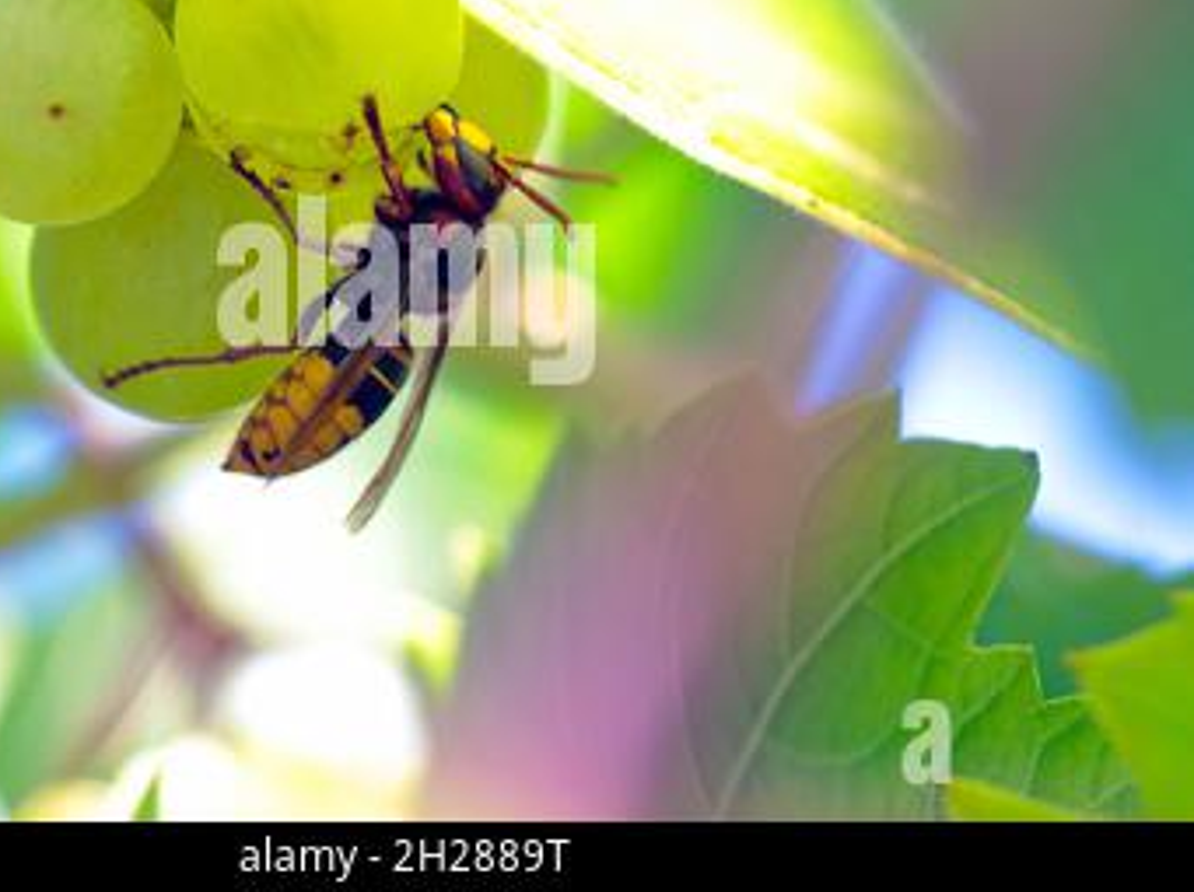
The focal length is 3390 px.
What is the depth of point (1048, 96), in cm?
28.1
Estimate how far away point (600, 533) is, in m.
0.292
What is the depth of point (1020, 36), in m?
0.281
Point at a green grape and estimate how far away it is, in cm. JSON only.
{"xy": [316, 26], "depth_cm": 20.2}
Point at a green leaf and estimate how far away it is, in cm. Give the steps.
Position in the image: (758, 631)
Endpoints: (463, 666), (989, 596)
Size in the image = √((989 - 463)² + (666 - 596)²) = 531 px
Actual size ≈ 4.1 cm
Depth = focal length × actual size / size in the image = 3390 × 4.1 / 531 = 26.2 cm
